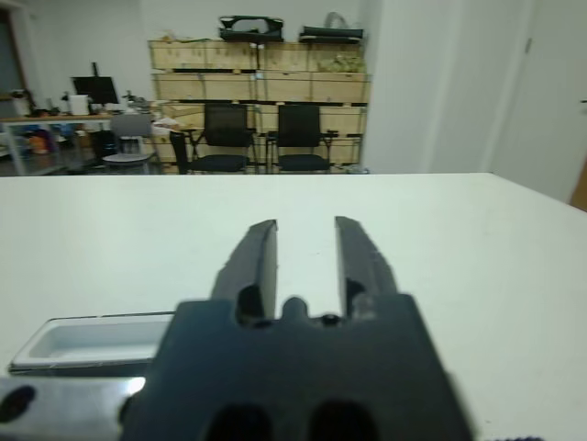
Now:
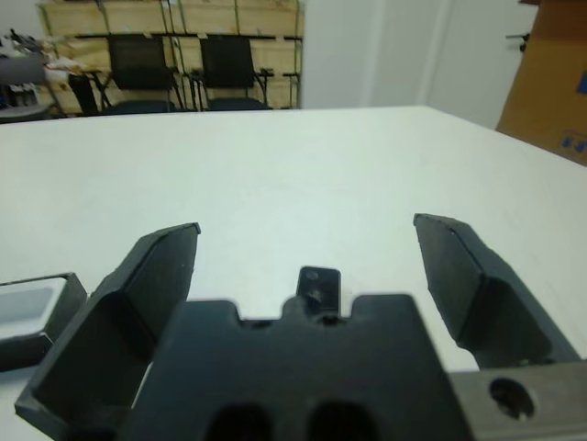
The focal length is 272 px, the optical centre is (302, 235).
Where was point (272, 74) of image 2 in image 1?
[337, 135]
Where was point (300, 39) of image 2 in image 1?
[365, 106]
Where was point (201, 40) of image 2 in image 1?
[279, 107]
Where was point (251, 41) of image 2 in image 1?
[321, 108]
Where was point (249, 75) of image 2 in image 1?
[316, 136]
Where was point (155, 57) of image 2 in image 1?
[239, 120]
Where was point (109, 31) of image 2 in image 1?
[205, 98]
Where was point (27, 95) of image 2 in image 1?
[132, 143]
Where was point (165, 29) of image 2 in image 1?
[250, 97]
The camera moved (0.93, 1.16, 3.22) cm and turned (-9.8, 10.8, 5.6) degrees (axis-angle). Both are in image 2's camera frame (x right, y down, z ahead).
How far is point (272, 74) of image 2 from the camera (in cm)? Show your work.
Match in image 1: (337, 135)
Lens distortion: small
Without the rotation = (337, 135) rotated by (9.8, -10.8, -5.6) degrees = (273, 78)
Shift in y = 78 − 74 = 4 px, too small to triangulate
Estimated depth ≈ 243.4 cm
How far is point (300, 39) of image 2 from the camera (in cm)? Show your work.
Match in image 1: (365, 106)
Lens distortion: small
Without the rotation = (365, 106) rotated by (9.8, -10.8, -5.6) degrees = (300, 43)
Shift in y = 43 − 39 = 4 px, too small to triangulate
Estimated depth ≈ 236.0 cm
